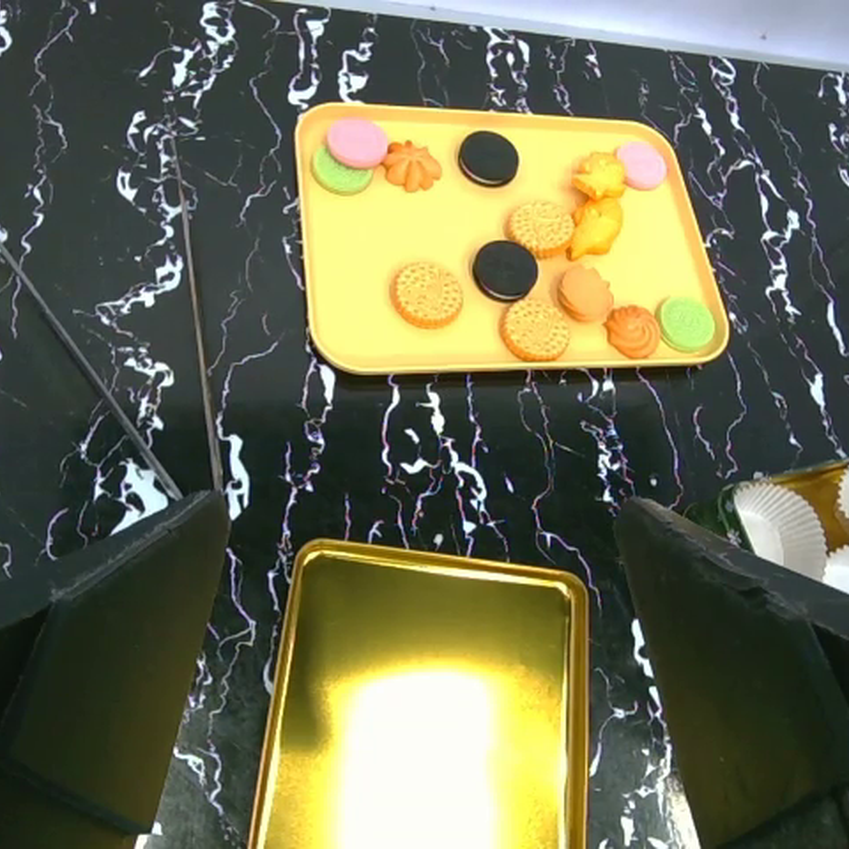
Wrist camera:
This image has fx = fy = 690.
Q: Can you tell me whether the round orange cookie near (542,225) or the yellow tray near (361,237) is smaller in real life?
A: the round orange cookie
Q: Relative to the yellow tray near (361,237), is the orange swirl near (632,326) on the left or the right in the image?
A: right
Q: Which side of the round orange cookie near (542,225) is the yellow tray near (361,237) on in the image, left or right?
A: left
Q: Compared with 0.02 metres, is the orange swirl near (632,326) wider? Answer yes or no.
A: yes
